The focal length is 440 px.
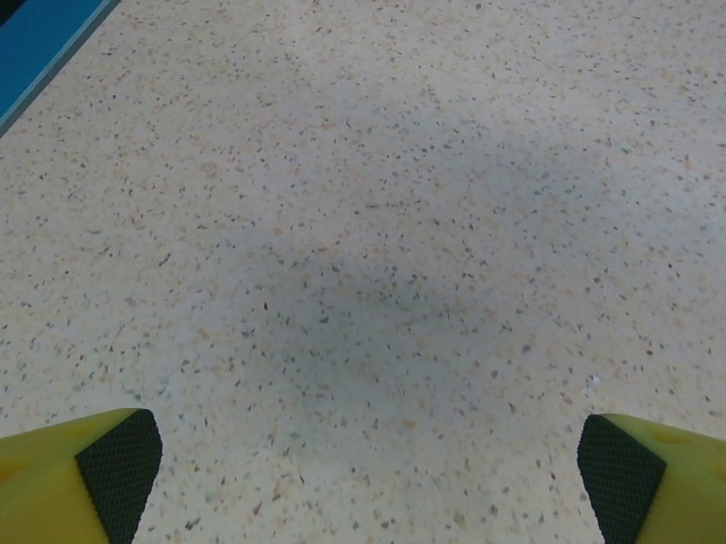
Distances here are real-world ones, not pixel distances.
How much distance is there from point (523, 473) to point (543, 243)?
0.346ft

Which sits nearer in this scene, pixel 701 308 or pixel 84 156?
pixel 701 308

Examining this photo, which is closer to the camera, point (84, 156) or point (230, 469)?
point (230, 469)

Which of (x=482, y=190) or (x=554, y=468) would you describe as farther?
(x=482, y=190)

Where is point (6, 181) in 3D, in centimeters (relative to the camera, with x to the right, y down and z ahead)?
(-19.7, -4.9, 24.1)

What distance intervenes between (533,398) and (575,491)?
38 millimetres

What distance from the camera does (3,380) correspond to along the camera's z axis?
20.0 centimetres

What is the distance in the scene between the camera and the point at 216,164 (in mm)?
240

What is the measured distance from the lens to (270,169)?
23.7cm

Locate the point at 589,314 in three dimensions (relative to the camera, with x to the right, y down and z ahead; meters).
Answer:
(0.104, 0.020, 0.201)

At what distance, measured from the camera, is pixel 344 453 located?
184 mm

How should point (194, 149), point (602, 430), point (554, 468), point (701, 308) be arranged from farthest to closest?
point (194, 149) → point (701, 308) → point (554, 468) → point (602, 430)

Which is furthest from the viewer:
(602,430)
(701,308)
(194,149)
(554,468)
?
(194,149)

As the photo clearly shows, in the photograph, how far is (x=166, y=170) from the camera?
0.240 m

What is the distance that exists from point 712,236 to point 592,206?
0.189 feet

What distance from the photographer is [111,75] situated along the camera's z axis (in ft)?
0.877

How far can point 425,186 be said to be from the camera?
0.753 feet

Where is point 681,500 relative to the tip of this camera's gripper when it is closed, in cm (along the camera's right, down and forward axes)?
(4.5, -0.1, -2.9)

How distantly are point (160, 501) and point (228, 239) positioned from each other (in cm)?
12.0

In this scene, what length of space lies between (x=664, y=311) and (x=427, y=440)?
4.89 inches

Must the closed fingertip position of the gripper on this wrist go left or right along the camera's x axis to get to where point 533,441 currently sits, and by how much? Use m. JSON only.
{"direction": "right", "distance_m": 0.070}

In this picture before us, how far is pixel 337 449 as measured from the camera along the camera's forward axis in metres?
0.184

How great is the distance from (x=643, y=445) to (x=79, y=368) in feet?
0.719

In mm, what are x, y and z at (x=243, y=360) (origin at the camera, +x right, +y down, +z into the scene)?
(-54, 41, 200)

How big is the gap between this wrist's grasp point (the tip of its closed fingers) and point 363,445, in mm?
99

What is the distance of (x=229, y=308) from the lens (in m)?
0.209

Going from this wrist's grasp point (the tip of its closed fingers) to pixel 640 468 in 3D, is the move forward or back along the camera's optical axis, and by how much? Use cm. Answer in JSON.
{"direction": "back", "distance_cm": 2.0}
